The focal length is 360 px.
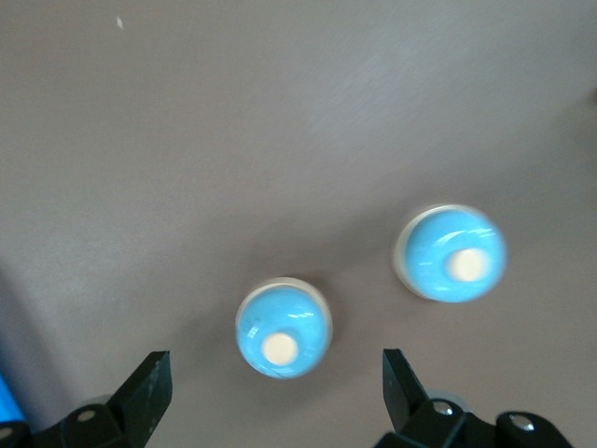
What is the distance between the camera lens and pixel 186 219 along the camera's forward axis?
0.809 feet

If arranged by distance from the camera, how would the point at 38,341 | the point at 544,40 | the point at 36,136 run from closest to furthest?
1. the point at 544,40
2. the point at 36,136
3. the point at 38,341

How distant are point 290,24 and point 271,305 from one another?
0.175 m

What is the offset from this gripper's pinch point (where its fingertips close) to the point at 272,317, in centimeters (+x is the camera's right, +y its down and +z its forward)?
(-0.6, -0.5, 4.9)

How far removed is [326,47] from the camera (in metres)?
0.227

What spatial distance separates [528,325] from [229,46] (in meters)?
0.273

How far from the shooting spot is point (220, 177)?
0.241m

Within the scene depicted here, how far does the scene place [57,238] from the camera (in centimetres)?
25.2

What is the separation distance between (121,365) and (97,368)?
0.019 m

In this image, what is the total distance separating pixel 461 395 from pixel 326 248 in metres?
0.144

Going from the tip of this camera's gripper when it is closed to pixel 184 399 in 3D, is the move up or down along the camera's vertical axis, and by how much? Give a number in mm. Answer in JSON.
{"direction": "down", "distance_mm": 70}

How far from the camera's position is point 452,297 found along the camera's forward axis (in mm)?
212

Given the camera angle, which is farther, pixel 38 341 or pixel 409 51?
pixel 38 341

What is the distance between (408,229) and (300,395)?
14.2 centimetres

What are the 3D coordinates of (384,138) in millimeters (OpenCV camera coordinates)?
(54, -56, 233)

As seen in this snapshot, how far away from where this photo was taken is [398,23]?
22.3cm

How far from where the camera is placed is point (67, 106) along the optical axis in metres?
0.238

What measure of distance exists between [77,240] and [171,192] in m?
0.076

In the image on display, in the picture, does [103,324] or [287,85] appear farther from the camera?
[103,324]

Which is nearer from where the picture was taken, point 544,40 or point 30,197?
point 544,40

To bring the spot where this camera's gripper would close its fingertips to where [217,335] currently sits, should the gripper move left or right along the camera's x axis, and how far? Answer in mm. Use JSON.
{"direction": "left", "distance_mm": 48}

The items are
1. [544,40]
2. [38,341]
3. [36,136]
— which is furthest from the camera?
[38,341]

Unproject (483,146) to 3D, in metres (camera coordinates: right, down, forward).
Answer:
(0.118, -0.051, 0.231)

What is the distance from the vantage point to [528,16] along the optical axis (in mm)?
219

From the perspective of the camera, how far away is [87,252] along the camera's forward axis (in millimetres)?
253

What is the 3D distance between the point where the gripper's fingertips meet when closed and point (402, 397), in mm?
63

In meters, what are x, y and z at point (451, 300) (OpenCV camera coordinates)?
(0.090, 0.045, 0.215)
